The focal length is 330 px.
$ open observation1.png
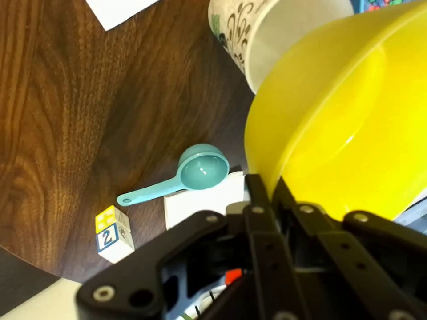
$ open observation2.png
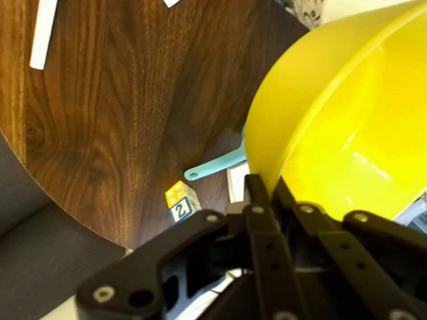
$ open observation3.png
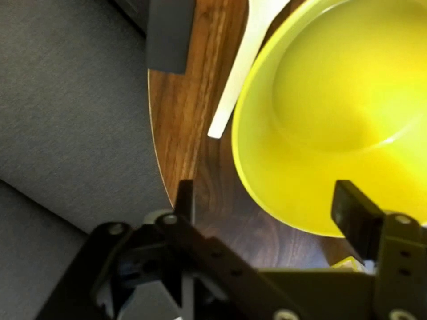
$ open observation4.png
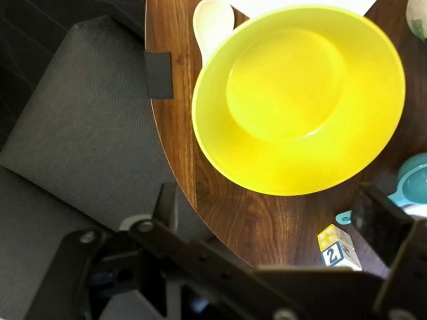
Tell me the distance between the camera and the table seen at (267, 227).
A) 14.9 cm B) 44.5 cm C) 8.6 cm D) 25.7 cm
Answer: B) 44.5 cm
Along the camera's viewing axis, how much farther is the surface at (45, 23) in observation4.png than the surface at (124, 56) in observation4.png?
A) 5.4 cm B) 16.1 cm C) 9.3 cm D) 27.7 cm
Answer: D) 27.7 cm
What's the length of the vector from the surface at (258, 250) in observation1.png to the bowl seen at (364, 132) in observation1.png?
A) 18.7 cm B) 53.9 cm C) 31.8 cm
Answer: A) 18.7 cm
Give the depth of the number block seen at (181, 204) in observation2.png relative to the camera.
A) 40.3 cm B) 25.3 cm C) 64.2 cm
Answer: A) 40.3 cm
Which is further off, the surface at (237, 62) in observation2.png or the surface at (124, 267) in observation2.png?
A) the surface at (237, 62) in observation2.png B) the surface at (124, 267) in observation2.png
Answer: A) the surface at (237, 62) in observation2.png
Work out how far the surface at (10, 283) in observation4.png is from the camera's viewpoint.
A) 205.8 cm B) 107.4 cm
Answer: B) 107.4 cm
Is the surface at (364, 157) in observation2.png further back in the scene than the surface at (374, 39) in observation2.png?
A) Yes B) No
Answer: A) Yes
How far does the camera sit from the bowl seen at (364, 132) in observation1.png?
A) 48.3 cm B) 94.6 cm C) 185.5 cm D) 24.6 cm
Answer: D) 24.6 cm
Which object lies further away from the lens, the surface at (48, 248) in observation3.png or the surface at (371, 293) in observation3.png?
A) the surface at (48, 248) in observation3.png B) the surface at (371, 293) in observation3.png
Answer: A) the surface at (48, 248) in observation3.png
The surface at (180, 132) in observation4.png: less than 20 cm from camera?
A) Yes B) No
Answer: B) No
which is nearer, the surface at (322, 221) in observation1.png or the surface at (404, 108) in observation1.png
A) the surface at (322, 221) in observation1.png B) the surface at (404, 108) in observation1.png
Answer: A) the surface at (322, 221) in observation1.png
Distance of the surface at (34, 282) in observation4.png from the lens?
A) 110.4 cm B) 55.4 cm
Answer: A) 110.4 cm
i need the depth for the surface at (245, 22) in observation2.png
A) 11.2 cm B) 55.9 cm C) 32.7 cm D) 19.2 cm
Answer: C) 32.7 cm
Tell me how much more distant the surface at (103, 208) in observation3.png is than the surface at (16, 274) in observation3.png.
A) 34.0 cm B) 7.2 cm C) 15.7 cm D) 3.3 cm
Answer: C) 15.7 cm
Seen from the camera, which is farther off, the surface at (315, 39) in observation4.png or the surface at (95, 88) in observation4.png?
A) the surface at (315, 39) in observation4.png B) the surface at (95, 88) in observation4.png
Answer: B) the surface at (95, 88) in observation4.png
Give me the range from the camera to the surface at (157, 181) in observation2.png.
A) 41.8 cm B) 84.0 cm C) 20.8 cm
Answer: A) 41.8 cm
